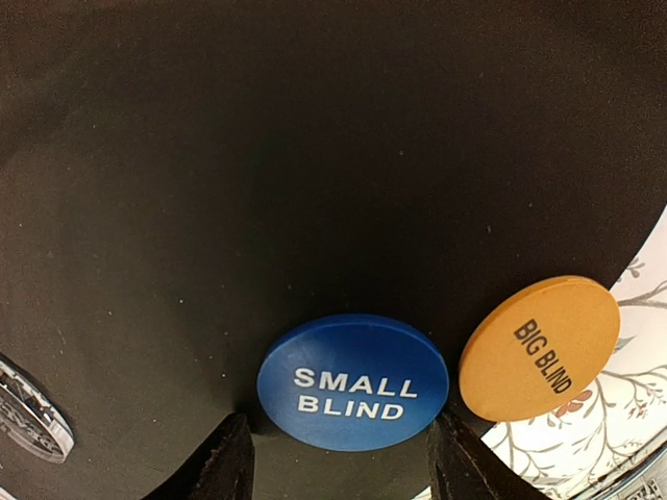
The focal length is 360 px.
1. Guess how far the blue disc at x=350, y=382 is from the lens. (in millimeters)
approx. 79mm
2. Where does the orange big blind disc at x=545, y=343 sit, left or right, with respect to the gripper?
right
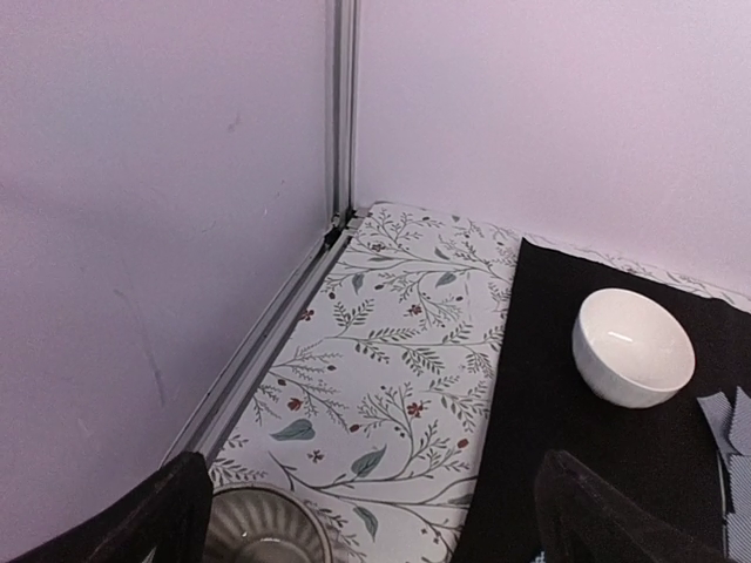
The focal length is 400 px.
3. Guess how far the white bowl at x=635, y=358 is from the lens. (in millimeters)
approx. 318mm
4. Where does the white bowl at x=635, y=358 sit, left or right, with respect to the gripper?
right
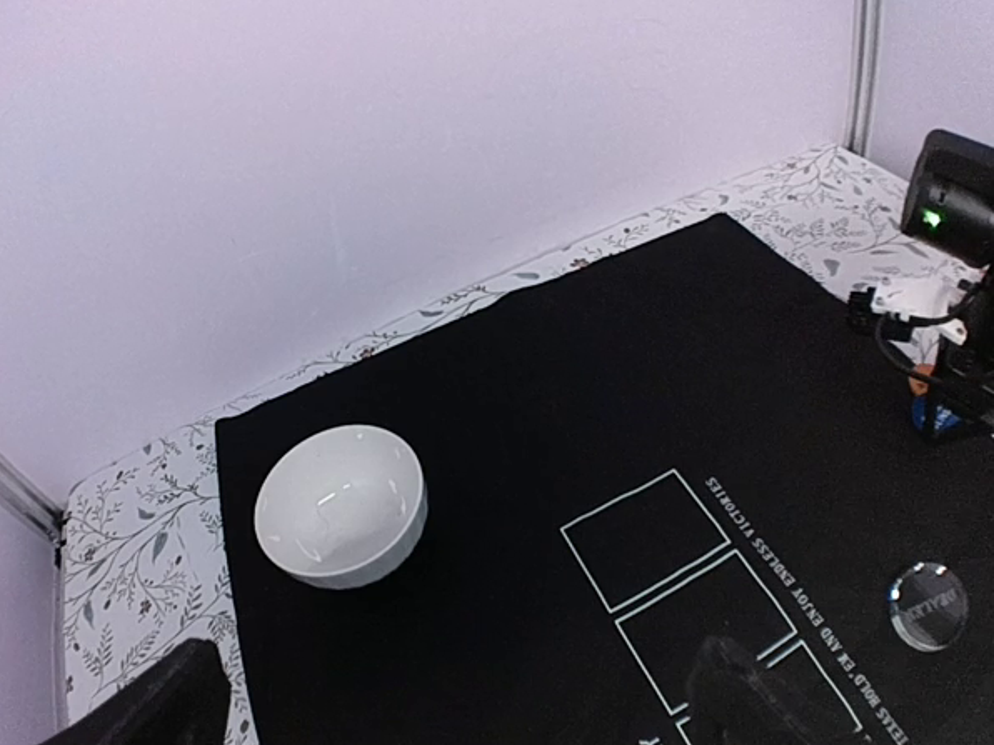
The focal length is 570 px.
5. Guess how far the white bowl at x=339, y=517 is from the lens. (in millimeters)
approx. 399mm
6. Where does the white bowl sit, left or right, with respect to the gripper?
left
